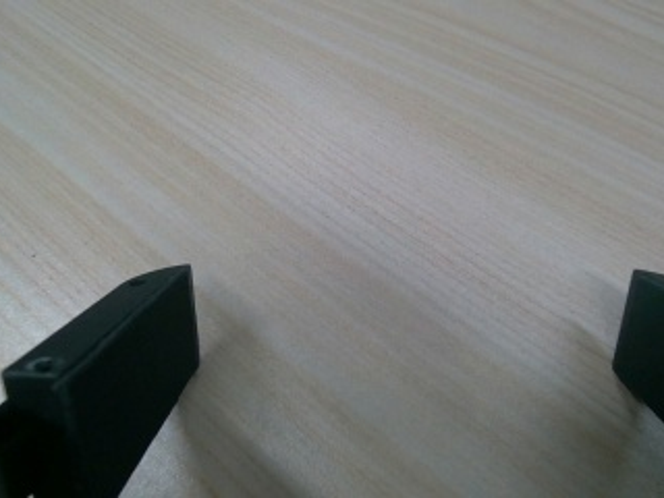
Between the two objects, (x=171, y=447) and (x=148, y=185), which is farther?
(x=148, y=185)

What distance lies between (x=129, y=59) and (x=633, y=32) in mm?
164

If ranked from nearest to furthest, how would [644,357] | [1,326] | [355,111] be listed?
[644,357] → [1,326] → [355,111]

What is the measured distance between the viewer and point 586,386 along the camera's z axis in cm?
9.3

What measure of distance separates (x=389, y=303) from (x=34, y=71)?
0.133 meters

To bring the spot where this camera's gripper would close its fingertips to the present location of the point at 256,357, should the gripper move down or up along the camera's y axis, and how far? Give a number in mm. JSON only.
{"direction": "down", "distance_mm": 18}

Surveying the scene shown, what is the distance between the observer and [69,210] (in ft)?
0.400

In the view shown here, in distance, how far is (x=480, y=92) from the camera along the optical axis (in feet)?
0.436

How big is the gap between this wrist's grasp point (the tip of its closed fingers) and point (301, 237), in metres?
0.025

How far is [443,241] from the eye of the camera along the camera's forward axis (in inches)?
4.37

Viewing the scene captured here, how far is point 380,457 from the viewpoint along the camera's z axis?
0.297 ft

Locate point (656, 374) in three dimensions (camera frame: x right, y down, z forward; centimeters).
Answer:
(5.5, 2.1, 7.3)

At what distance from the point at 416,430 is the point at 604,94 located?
11.3cm

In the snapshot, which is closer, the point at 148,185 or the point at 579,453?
the point at 579,453

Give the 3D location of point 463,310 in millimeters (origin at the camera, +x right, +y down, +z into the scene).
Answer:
(31, 14, 103)

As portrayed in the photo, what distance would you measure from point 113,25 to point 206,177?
0.075 metres

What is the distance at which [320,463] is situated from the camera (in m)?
0.091

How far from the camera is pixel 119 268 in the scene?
11.3cm

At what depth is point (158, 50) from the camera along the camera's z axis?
0.148 m

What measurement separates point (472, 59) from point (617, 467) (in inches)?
4.63

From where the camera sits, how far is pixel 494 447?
3.50 inches

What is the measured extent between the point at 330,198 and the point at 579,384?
73 millimetres

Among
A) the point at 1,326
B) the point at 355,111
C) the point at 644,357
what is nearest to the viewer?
the point at 644,357

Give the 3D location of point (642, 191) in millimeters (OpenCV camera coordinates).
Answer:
(82, -15, 114)

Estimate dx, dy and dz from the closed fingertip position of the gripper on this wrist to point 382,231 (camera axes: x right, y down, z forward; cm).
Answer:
(-0.3, -1.1, 0.2)

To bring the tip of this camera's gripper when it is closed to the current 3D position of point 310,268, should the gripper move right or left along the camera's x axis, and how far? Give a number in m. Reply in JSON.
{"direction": "left", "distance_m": 0.021}

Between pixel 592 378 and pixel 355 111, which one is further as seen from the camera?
pixel 355 111
